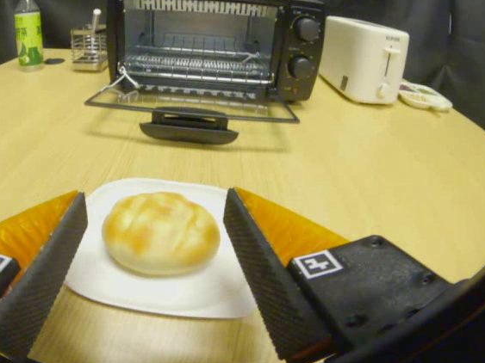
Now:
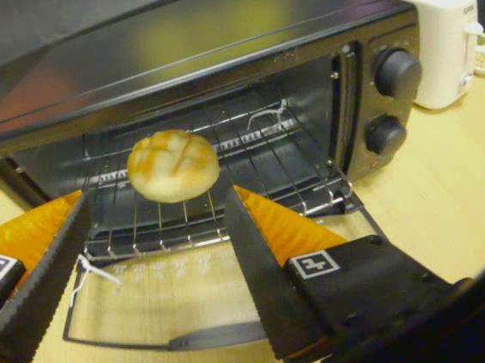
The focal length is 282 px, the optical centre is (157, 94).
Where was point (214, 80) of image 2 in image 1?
out of view
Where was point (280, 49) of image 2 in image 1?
out of view
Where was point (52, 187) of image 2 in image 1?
[125, 29]
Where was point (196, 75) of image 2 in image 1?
out of view
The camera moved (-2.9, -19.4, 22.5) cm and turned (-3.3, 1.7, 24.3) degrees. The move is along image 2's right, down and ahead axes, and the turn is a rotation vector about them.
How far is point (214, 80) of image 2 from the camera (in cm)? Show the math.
Same point in image 1: out of view, so can't triangulate
Depth by eye ≈ 13.6 cm
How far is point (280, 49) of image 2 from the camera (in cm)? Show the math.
Same point in image 1: out of view, so can't triangulate
Depth by eye ≈ 13.1 cm
